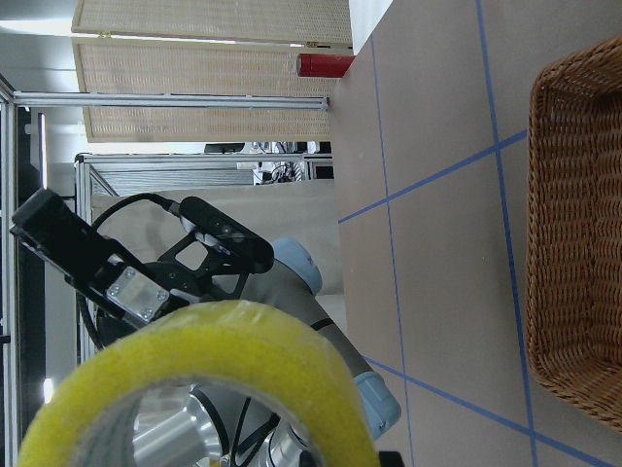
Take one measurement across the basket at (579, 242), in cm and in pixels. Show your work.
Actual size ≈ 34.3 cm
Edge pixels: (573, 54), (573, 405)
Size in pixels = 405 - 54 = 351 px
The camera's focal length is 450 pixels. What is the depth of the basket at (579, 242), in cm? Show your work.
Depth = focal length · actual size / size in pixels = 450 · 34.3 / 351 = 44.0 cm
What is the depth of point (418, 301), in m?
0.915
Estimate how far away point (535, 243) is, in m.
0.489
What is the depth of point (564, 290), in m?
0.490
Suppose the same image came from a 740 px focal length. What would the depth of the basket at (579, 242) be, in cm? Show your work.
Depth = focal length · actual size / size in pixels = 740 · 34.3 / 351 = 72.3 cm
